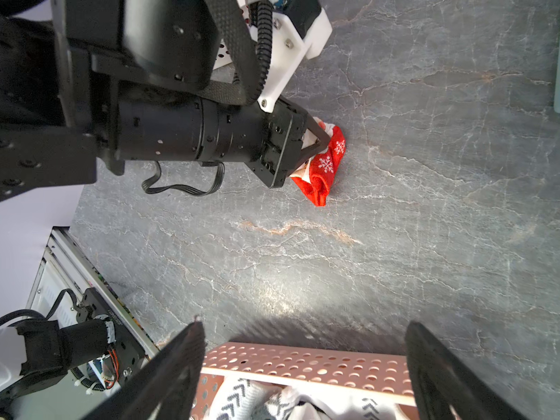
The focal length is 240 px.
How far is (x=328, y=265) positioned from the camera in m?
0.278

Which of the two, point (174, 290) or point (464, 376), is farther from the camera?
point (174, 290)

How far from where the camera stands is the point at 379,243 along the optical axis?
0.824 feet

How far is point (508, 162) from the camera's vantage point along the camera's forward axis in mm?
200

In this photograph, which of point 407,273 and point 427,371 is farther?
point 407,273

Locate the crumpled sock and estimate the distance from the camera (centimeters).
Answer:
[322,171], 24.2 centimeters

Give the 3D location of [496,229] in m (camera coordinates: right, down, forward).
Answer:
(0.202, 0.017, 0.201)

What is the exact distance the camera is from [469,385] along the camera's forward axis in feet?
0.190

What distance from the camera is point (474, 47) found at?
0.219 m

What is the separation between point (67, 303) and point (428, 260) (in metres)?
0.693

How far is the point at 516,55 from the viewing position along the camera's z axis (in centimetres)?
20.2

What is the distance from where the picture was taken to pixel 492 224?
203 mm

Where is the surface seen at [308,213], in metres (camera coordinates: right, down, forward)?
(0.038, 0.004, 0.295)

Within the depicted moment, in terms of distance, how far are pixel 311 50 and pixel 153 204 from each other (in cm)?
38.4

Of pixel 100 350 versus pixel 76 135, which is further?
pixel 100 350

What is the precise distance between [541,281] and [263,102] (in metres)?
0.271

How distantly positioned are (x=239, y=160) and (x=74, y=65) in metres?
0.096

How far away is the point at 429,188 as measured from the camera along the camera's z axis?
0.230 meters
